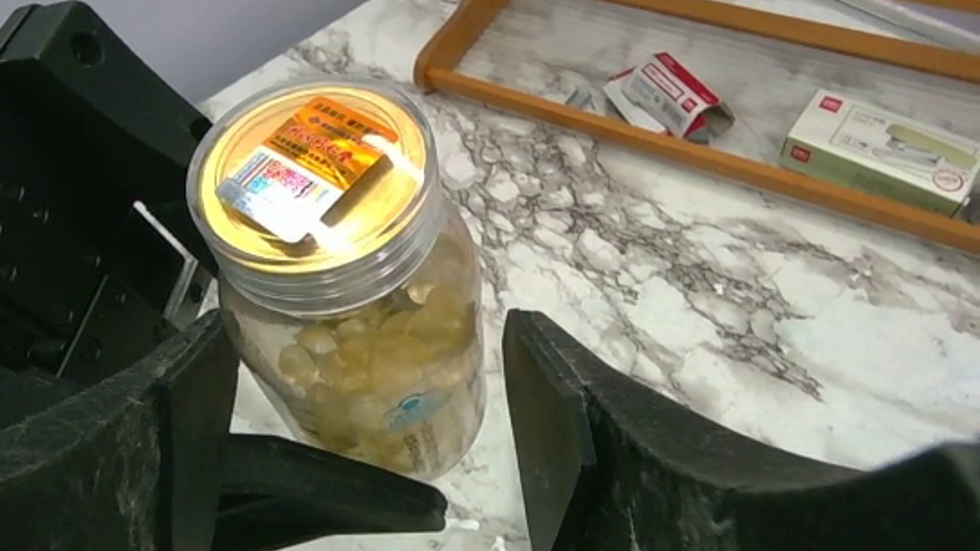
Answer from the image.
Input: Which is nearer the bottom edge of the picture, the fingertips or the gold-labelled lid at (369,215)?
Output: The fingertips.
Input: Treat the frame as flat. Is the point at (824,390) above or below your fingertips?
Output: Below.
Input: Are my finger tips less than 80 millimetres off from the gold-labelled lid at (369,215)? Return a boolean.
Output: True
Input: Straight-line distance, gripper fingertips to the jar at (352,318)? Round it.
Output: 4 centimetres.
